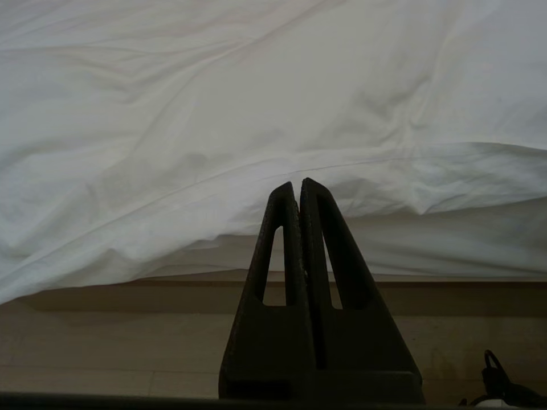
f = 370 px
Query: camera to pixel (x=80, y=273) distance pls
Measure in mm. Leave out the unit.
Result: 341
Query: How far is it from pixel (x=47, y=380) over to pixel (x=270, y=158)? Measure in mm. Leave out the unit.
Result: 884
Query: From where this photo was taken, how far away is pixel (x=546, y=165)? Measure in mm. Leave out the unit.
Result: 330
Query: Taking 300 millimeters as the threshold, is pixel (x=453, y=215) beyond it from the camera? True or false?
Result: True.
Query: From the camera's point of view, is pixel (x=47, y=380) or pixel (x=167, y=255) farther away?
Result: pixel (x=47, y=380)
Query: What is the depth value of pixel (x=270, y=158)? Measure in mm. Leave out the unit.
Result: 288
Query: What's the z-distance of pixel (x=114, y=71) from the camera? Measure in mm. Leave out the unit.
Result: 404
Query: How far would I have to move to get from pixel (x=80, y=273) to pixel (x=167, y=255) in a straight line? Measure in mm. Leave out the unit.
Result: 101
